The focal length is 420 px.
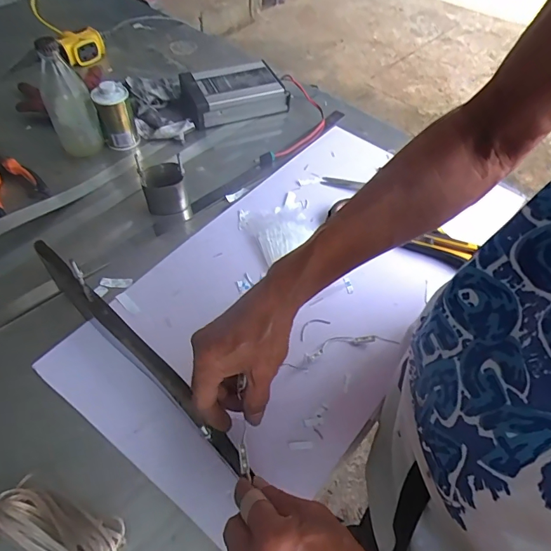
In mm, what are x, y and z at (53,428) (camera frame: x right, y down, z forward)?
(-228, 157, 428)

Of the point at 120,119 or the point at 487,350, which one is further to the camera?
the point at 120,119

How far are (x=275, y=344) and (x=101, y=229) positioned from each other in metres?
0.386

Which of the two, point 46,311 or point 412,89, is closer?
point 46,311

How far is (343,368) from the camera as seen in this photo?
1.579ft

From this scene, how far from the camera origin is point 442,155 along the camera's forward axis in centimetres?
35.6

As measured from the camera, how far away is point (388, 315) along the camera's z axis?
0.534 m

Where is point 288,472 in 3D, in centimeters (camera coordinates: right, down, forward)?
(1.3, 19.5, 41.1)

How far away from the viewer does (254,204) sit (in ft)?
2.075

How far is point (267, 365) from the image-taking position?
0.346 m

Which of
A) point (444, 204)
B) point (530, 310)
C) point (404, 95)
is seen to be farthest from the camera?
point (404, 95)

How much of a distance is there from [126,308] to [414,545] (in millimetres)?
396

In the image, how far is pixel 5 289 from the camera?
0.546 metres

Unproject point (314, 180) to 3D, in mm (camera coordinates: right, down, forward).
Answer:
(63, -153, 673)

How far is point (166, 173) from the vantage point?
0.620 meters

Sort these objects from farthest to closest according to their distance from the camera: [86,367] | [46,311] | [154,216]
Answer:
[154,216], [46,311], [86,367]

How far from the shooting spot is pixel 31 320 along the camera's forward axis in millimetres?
519

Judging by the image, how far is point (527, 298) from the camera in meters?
0.243

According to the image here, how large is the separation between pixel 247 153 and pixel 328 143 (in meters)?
0.144

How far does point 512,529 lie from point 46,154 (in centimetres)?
78.0

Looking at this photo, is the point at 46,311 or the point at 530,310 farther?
the point at 46,311

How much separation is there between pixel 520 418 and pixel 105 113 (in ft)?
2.285

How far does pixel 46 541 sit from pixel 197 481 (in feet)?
0.432
